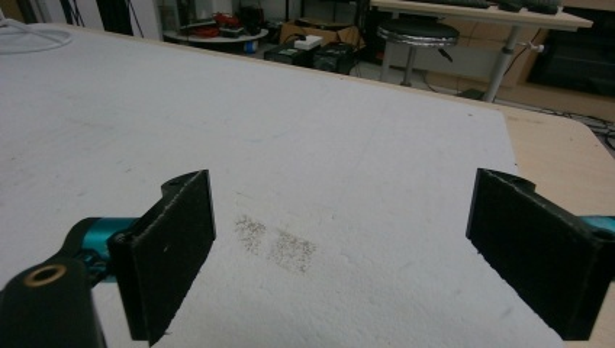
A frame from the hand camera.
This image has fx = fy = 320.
Q: Between pixel <380, 170> and the small brown stain at <277, 244>, which is further from where the shot was taken?
A) pixel <380, 170>
B) the small brown stain at <277, 244>
A: A
Q: Is the distance from the camera to pixel <583, 195> greater than the distance to pixel <544, 264>?
A) Yes
B) No
A: A
Q: Compared with pixel <527, 74>, is pixel <126, 28> closer to the camera?
A) No
B) Yes
A: B
Q: Next: pixel <238, 93> or pixel <115, 203>, which is closer to the camera?
A) pixel <115, 203>
B) pixel <238, 93>
A: A
Q: The small brown stain at <277, 244> is how far from pixel <583, 195>?
A) 0.547 m
B) 0.266 m
A: B
Q: how far apart pixel <238, 93> and pixel <380, 170>
A) 0.300 m
B) 0.196 m
A: B
